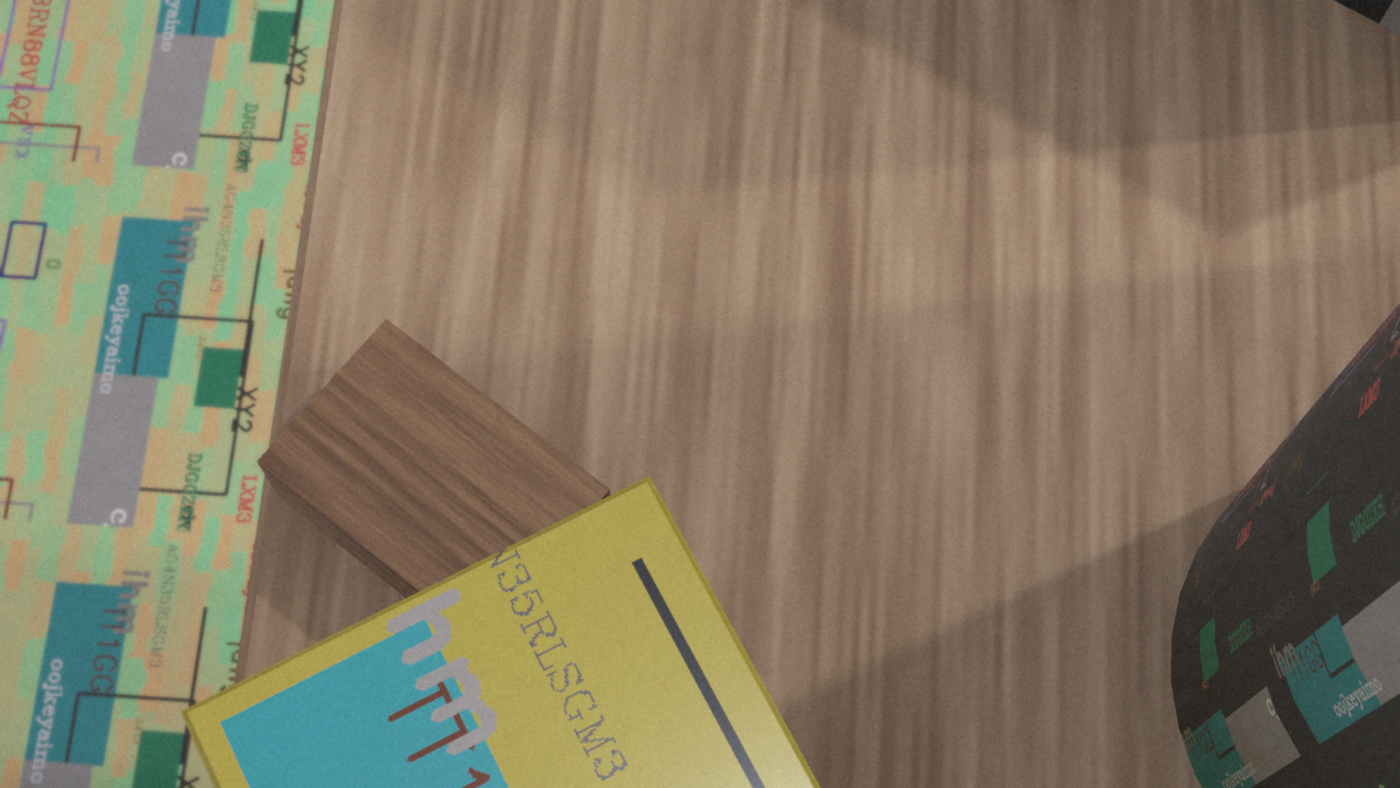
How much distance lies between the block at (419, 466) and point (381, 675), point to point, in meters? 0.069
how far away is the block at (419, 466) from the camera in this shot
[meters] 0.305
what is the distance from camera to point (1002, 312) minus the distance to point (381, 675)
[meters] 0.094
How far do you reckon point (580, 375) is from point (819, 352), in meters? 0.039
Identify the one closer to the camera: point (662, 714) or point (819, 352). point (662, 714)
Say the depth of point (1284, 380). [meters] 0.329
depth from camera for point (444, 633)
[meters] 0.241
